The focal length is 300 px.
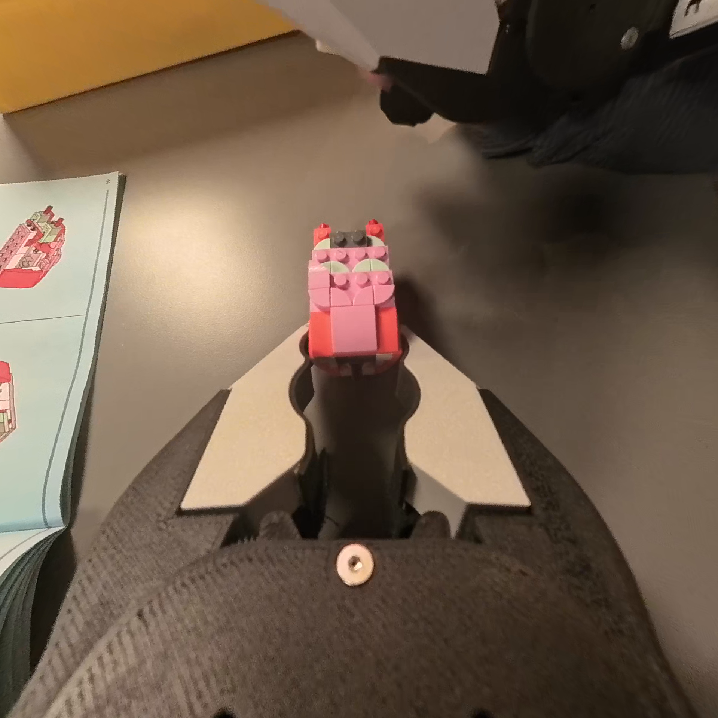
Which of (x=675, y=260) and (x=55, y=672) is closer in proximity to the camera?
(x=55, y=672)

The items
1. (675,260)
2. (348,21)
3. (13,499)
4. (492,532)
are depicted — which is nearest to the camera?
(492,532)

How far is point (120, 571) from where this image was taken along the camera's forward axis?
0.171ft

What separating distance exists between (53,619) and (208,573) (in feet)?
0.464

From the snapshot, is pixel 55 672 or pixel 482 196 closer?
pixel 55 672

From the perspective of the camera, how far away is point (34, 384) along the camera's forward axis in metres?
0.148

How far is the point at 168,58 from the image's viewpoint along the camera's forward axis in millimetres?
208

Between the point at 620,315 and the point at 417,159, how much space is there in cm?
14.6

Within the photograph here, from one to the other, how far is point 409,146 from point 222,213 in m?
0.124

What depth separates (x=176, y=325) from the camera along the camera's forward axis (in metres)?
0.158

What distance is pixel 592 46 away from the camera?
110 millimetres

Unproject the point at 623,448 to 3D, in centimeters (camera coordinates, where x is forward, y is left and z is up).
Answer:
(13.8, -12.1, -4.1)

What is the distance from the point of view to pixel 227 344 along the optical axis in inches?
6.10

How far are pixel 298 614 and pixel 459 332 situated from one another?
0.136 metres

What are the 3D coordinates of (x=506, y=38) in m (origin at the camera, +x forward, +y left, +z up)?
(0.107, -0.052, 0.113)

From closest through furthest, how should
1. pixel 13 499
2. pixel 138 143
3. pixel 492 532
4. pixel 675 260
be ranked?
1. pixel 492 532
2. pixel 13 499
3. pixel 675 260
4. pixel 138 143

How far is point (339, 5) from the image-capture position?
0.303ft

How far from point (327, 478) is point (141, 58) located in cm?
29.6

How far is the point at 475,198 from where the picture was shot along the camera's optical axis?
0.180 m

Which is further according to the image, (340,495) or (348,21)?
(340,495)

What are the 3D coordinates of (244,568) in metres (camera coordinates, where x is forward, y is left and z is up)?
(0.049, 0.019, -0.035)

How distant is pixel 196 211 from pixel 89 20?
0.129 metres

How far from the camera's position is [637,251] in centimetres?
16.7
